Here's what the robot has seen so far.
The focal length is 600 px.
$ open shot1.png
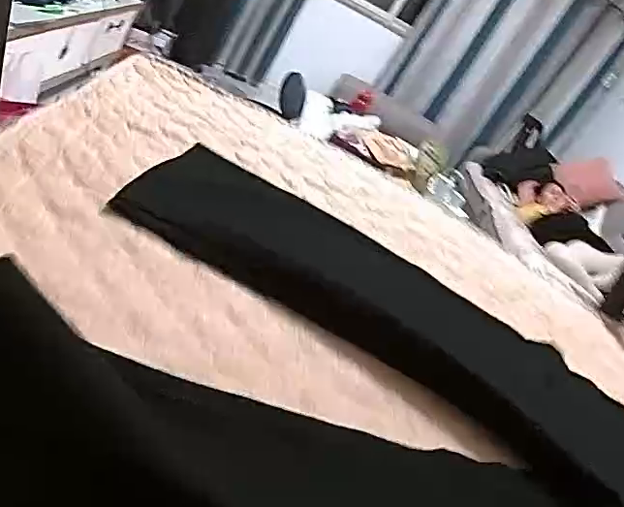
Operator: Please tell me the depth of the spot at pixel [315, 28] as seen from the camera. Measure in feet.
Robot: Approximately 13.7 feet
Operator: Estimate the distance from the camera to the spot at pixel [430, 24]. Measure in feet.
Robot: Approximately 13.5 feet
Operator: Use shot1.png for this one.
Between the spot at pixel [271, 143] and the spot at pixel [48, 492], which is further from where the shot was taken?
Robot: The spot at pixel [271, 143]
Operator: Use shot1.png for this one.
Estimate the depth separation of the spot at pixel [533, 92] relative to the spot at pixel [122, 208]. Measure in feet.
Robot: Approximately 12.9 feet
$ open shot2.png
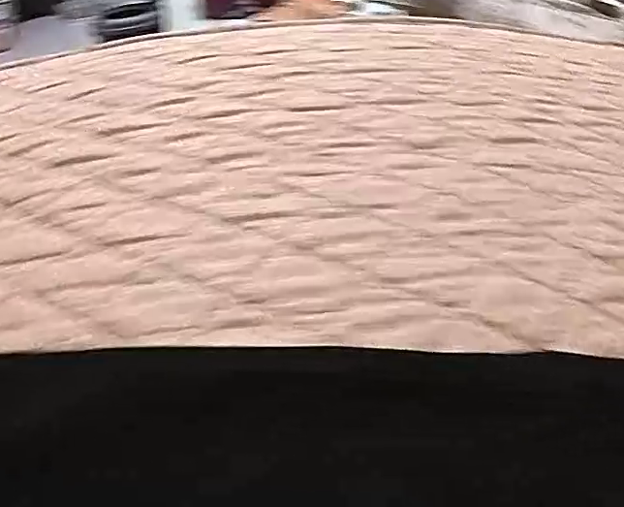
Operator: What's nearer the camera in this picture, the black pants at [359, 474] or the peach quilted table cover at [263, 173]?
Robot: The black pants
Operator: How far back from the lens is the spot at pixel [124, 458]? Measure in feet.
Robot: Approximately 0.4 feet
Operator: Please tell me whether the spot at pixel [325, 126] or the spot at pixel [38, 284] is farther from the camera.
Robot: The spot at pixel [325, 126]
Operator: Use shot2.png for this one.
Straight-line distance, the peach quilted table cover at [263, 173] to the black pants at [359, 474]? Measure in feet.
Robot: Approximately 0.4 feet
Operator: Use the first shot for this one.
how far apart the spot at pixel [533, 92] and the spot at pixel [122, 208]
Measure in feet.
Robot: Approximately 14.8 feet
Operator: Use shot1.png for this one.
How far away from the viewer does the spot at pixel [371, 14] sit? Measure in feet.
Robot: Approximately 13.6 feet
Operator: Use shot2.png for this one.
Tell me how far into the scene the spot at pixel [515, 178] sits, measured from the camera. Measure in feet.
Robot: Approximately 0.8 feet
